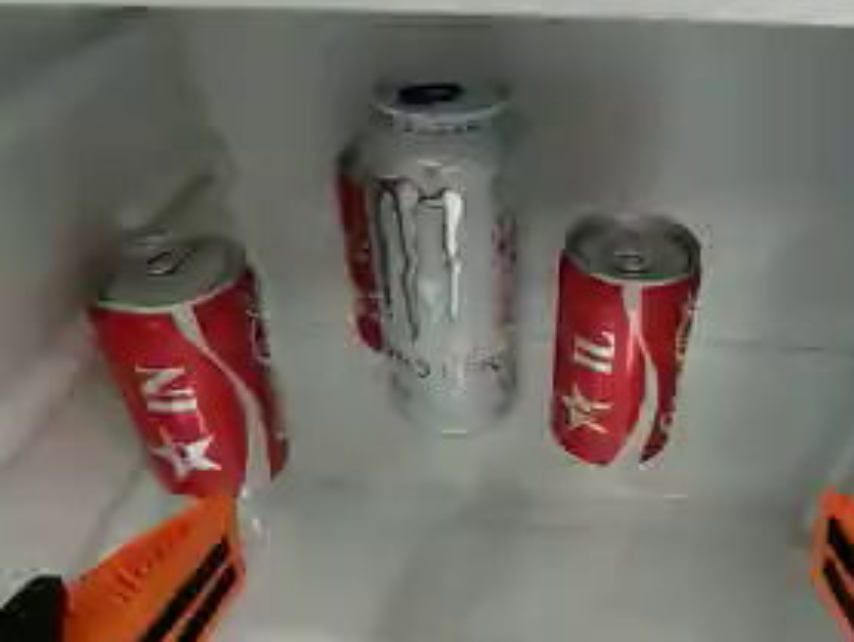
Would the red can at (x=631, y=268) be too wide for fingers opened to 3 cm? Return a boolean.
True
Assuming the camera doesn't move, which way should the red can at (x=631, y=268) be pushed sideways so it sits in the horizontal centre of the image?
Left.
